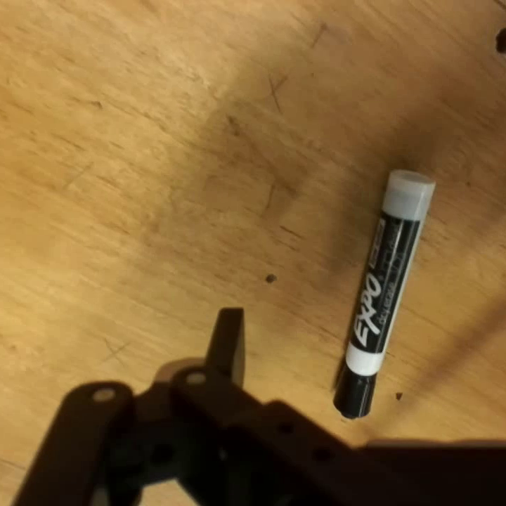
Tell me the width of the marker in the real world. Answer in mm. A rough figure will do. Reply in plain English. Answer: 18 mm
I need the length of the marker. Answer in mm. A rough figure will do. Reply in plain English. Answer: I make the marker about 113 mm.
From where this photo was taken, how far away is the marker (mm)? A rough figure will do. Reply in plain English. Answer: Approximately 210 mm.
